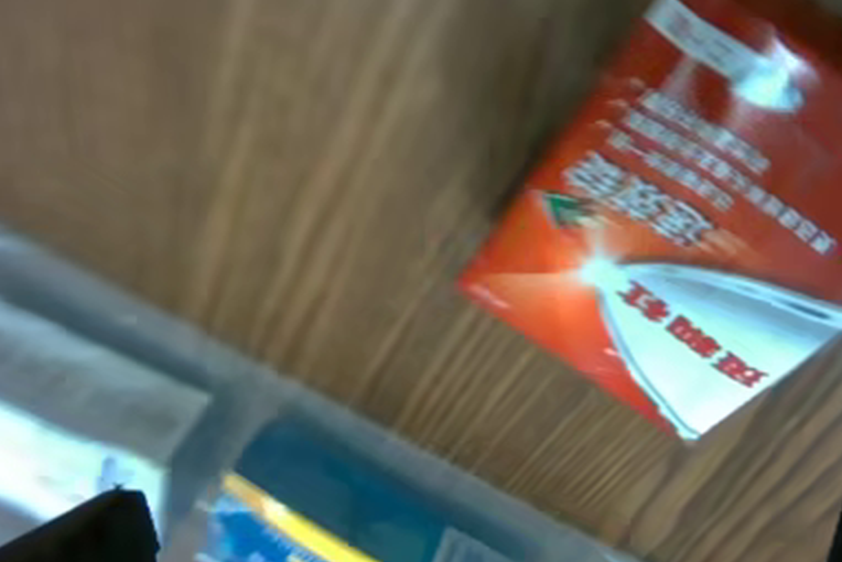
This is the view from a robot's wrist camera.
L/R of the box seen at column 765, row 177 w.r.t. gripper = right
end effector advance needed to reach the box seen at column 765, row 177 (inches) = 2.1
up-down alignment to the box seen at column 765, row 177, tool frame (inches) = up: 1.3
